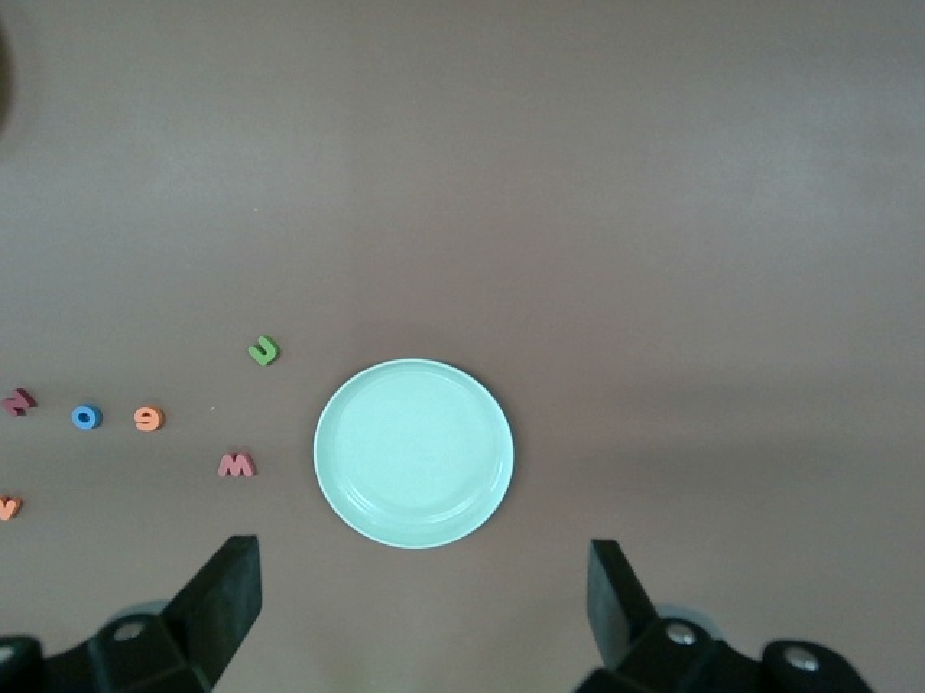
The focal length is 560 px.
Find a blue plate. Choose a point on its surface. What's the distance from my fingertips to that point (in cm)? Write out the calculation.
Where the fingertips would meet: pixel (429, 552), depth ≈ 16.4 cm
Blue plate: pixel (412, 436), depth ≈ 57.1 cm
Ahead = object depth − fingertip depth = 57.1 − 16.4 = 40.7 cm
Right of the fingertips ≈ -4.4 cm
Down from the fingertips ≈ 3.0 cm
Distance = √(ahead² + right² + down²) = √(40.7² + (-4.4)² + 3.0²) = 41.0 cm
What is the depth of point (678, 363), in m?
0.560
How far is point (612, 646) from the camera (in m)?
0.126
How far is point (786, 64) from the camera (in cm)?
51.2
